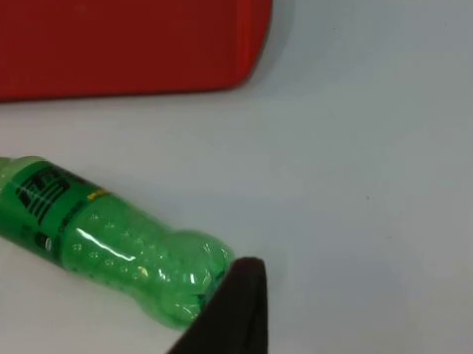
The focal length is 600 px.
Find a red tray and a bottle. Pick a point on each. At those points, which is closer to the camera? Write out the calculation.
Red tray: at (116, 10), depth: about 61.0 cm
Bottle: at (31, 202), depth: about 39.7 cm
Comparison: 39.7 < 61.0
Closer to the camera: bottle
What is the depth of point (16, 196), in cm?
40.1
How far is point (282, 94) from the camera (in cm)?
53.3
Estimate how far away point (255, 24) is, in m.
0.573
